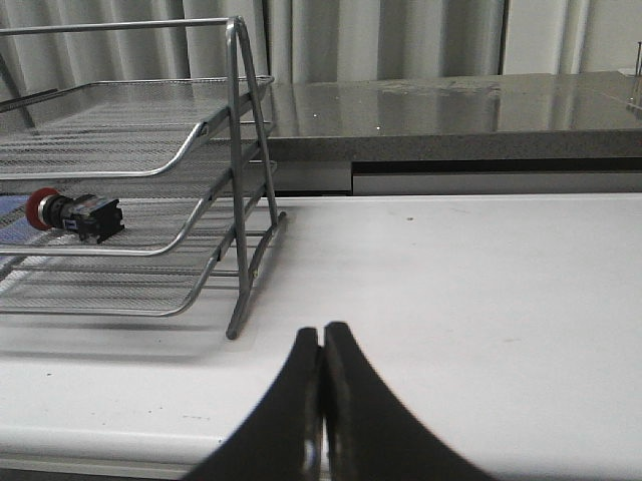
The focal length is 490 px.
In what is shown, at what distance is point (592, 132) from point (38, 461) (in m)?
0.716

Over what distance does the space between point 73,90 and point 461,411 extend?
586 millimetres

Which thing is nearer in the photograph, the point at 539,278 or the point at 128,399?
the point at 128,399

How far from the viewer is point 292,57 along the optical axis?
1.261 m

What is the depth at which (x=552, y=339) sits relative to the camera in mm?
423

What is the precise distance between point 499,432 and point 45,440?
1.036 ft

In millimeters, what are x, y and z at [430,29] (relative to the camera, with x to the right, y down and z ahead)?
(274, -483, 1205)

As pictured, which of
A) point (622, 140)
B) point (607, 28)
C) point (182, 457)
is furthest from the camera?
point (607, 28)

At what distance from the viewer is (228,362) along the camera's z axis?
41.4 cm

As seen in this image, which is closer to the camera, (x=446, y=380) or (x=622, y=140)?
(x=446, y=380)

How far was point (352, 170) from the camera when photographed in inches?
29.84

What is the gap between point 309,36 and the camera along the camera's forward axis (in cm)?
123.6

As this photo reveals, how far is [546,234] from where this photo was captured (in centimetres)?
60.4

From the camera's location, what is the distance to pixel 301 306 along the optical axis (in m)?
0.487

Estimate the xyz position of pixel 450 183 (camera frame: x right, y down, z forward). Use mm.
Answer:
(198, -67, 735)

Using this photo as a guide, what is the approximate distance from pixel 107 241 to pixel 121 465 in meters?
0.191

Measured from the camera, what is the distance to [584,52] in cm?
116.9

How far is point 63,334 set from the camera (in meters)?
0.464

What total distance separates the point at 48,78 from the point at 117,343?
1225 mm

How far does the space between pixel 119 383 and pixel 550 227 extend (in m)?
0.516

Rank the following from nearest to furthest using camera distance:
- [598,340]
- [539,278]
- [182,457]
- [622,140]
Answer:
[182,457], [598,340], [539,278], [622,140]

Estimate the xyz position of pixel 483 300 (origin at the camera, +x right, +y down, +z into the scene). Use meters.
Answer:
(0.161, 0.069, 0.483)

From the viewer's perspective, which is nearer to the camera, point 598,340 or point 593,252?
point 598,340
